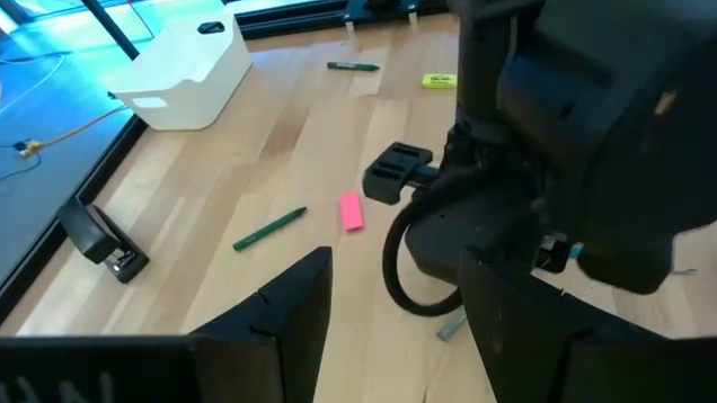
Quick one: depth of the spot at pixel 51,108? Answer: approximately 271.5 cm
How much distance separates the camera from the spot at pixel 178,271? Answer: approximately 39.8 cm
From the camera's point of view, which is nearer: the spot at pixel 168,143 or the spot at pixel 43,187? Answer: the spot at pixel 168,143
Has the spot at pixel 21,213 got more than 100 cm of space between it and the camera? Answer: yes
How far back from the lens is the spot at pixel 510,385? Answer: approximately 7.5 cm
